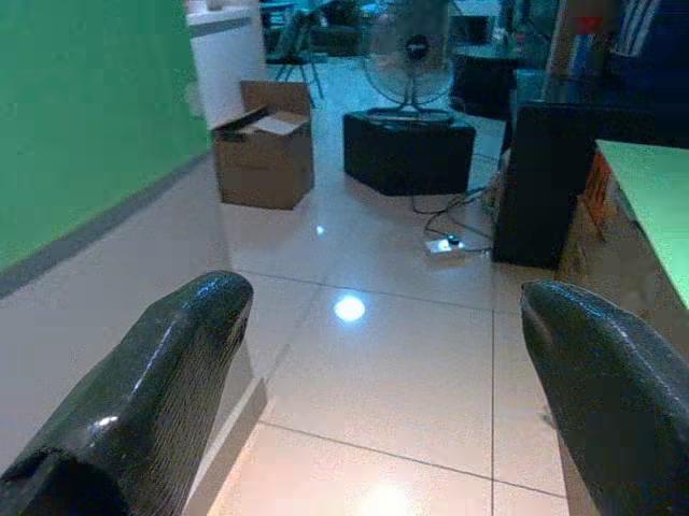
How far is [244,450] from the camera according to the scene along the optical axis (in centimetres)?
88.4

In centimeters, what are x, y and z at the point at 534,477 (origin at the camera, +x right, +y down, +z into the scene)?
(35.9, 41.7, 84.7)

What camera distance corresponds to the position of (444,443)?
902 mm

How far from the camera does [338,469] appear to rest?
854 millimetres

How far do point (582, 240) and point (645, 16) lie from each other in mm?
661

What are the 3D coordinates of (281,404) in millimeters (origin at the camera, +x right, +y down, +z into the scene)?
(-152, 316, 973)

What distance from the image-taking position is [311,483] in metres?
0.832

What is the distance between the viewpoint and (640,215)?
619 millimetres

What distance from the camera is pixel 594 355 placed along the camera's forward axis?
0.245ft

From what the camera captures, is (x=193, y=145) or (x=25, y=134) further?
(x=193, y=145)

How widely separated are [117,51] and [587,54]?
54.06 inches

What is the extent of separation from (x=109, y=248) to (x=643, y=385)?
555mm

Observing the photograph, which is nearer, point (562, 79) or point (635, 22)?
point (635, 22)

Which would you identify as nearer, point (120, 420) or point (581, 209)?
point (120, 420)

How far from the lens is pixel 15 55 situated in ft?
1.199

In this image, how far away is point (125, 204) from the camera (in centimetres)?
52.3

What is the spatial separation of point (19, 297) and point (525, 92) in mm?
1258

